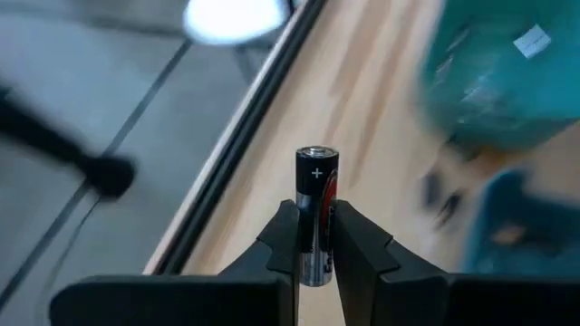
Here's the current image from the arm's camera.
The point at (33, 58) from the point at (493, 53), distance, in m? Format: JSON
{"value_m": 3.19}
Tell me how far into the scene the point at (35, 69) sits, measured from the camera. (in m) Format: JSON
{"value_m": 2.29}
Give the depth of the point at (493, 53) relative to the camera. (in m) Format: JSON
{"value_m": 0.35}
